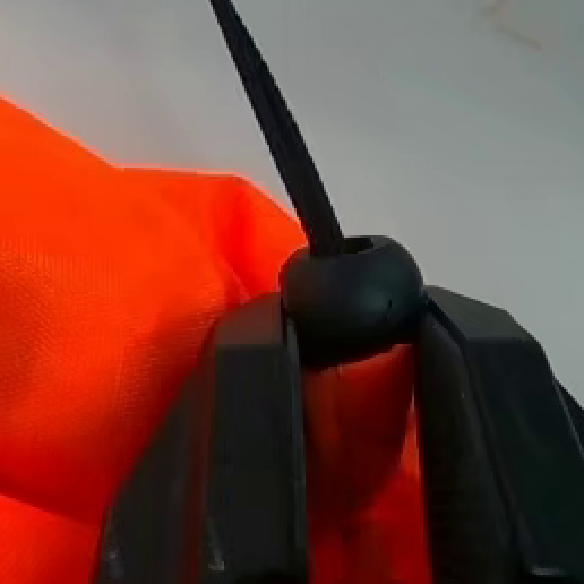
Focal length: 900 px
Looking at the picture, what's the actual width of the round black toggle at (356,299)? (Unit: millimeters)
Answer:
14
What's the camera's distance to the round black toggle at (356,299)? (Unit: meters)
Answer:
0.088
